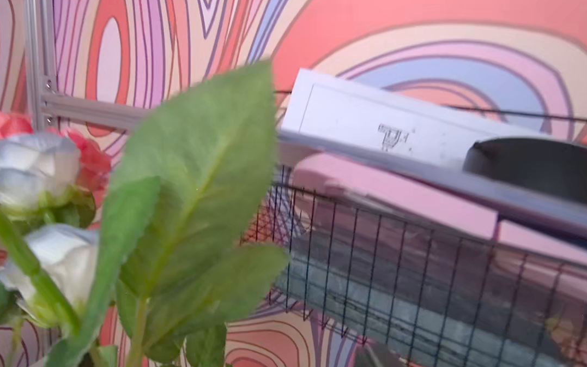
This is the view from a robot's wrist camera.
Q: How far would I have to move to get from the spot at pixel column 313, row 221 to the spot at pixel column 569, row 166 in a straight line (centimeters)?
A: 15.0
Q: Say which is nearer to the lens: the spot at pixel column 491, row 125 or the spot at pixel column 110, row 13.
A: spot at pixel column 491, row 125
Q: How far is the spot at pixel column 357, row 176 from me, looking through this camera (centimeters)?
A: 22.6
